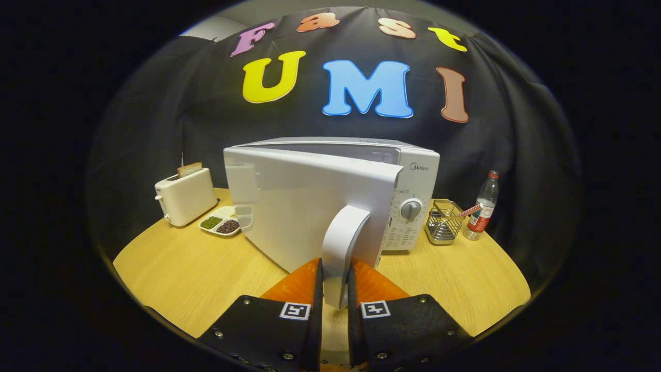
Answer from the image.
Question: Quick one: depth of the spot at pixel x=419, y=140?
(A) 56.0 centimetres
(B) 221.1 centimetres
(C) 111.3 centimetres
Answer: A

Question: Quick one: depth of the food dish @ x=222, y=221?
(A) 41.6 centimetres
(B) 9.4 centimetres
(C) 4.4 centimetres
(D) 19.7 centimetres
Answer: A

Question: Quick one: depth of the microwave door handle @ x=342, y=243?
(A) 5.0 centimetres
(B) 2.3 centimetres
(C) 23.8 centimetres
(D) 10.9 centimetres
Answer: D

Question: Quick one: depth of the spot at pixel x=227, y=260?
(A) 16.3 centimetres
(B) 28.1 centimetres
(C) 9.4 centimetres
Answer: B

Question: Quick one: depth of the spot at pixel x=228, y=196?
(A) 19.6 centimetres
(B) 109.7 centimetres
(C) 61.7 centimetres
(D) 34.7 centimetres
Answer: C

Question: Quick one: depth of the spot at pixel x=222, y=279?
(A) 22.8 centimetres
(B) 38.8 centimetres
(C) 13.4 centimetres
Answer: A

Question: Between the spot at pixel x=227, y=193 and the spot at pixel x=403, y=79, which is further from where the shot was taken?
(A) the spot at pixel x=227, y=193
(B) the spot at pixel x=403, y=79
Answer: A

